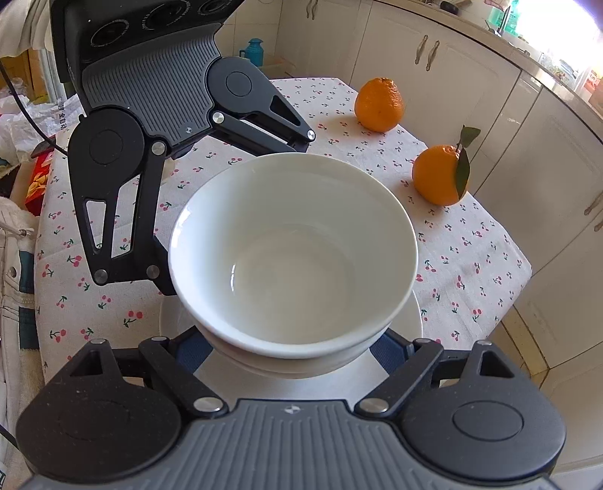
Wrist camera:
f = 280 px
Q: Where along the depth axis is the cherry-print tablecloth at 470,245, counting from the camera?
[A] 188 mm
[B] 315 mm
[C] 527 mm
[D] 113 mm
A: [B] 315 mm
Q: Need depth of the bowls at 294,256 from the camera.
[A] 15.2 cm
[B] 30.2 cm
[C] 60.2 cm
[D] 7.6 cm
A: [A] 15.2 cm
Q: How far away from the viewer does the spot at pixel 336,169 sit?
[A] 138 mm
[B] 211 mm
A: [A] 138 mm
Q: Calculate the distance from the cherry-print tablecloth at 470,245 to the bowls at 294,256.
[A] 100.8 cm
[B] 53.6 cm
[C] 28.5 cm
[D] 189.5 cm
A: [C] 28.5 cm
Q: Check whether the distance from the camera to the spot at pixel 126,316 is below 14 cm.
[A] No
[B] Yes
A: [A] No
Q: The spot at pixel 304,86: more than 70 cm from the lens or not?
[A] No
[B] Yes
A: [A] No
